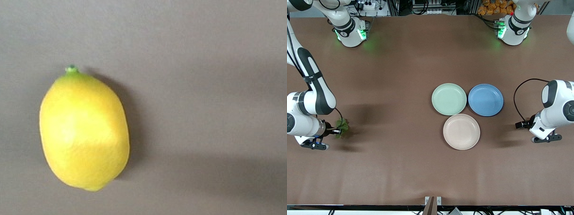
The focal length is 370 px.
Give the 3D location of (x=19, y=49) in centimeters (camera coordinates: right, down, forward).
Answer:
(-9.9, -4.7, 31.2)

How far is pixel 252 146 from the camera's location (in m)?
0.295

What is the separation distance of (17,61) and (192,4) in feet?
0.490

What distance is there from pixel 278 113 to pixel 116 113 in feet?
0.424

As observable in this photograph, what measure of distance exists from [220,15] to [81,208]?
0.203 m

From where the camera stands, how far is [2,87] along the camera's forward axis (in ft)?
1.053

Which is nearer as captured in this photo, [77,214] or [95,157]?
[95,157]

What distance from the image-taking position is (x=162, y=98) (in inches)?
11.83

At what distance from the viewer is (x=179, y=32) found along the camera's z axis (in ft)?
0.946

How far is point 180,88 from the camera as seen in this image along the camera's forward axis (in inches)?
11.67

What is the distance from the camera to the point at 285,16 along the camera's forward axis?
272 mm

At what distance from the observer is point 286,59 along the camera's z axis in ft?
0.912

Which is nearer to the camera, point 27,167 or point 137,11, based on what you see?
point 137,11

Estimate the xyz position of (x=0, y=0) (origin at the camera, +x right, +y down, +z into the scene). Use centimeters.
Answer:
(-11.2, -8.5, 30.7)

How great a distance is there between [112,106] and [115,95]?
0.019 metres

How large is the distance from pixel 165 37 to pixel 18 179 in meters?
0.177

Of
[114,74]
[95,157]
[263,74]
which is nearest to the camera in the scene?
[95,157]

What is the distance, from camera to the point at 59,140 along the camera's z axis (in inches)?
10.05

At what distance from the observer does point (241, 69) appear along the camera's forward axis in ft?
0.937

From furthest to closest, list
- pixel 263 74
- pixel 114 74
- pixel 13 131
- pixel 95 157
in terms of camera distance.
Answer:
1. pixel 13 131
2. pixel 114 74
3. pixel 263 74
4. pixel 95 157

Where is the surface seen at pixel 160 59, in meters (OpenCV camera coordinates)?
(0.015, -0.038, 0.295)

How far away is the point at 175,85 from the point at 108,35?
67 mm

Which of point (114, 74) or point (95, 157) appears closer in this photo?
point (95, 157)
